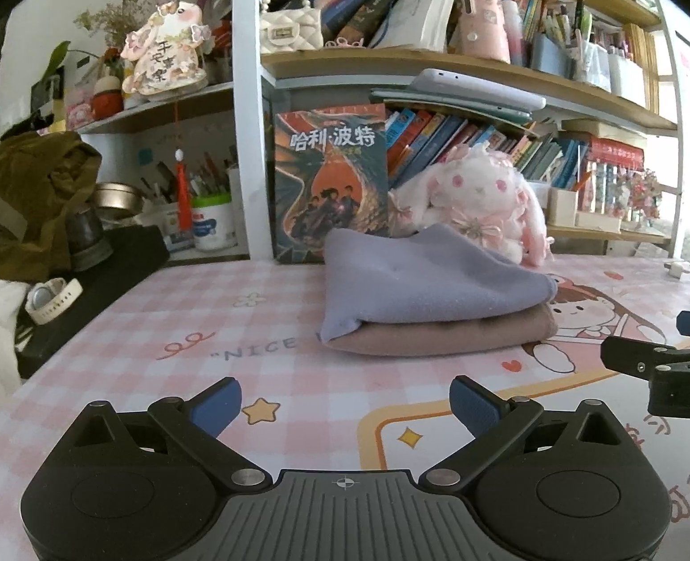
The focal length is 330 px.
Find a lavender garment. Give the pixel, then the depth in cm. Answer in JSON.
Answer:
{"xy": [416, 282], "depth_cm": 25.6}

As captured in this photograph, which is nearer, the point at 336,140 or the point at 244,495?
the point at 244,495

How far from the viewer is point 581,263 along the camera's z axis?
460 millimetres

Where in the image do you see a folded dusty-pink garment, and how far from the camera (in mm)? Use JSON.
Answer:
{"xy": [434, 337], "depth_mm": 241}

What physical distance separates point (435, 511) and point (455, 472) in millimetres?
13

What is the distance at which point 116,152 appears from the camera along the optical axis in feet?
2.06

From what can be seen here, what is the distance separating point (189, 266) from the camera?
50.5cm

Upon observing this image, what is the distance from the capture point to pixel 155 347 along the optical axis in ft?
0.90

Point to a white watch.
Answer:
(52, 294)

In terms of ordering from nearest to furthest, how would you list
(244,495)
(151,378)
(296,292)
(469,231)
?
(244,495) → (151,378) → (296,292) → (469,231)

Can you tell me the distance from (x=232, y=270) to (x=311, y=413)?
1.064ft

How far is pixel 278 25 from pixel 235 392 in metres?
0.53

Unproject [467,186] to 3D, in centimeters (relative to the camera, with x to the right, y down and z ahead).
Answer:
(16.7, -13.0, 42.2)

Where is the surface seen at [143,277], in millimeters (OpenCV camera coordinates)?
(-323, -8, 464)

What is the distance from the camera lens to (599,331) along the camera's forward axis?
26.3cm

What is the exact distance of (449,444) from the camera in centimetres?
16.8

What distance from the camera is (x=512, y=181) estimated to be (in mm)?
412

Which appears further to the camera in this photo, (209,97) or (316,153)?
(209,97)

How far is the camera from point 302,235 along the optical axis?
47.1cm

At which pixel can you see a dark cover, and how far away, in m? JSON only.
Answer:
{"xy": [329, 183], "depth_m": 0.454}

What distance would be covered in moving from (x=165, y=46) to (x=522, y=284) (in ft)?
1.95
